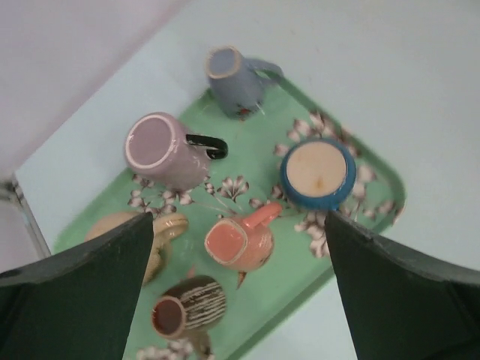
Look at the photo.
Moving the purple mug toward the green floral tray at <242, 181>: is that a move to the left or to the right in this view? Answer: right
If the fingers spread to 3 cm, is the purple mug too wide for them? Write 1 for yes and 0 for no. Answer: 1
Is the brown striped cup down or up from the purple mug, going by the image? Answer: down
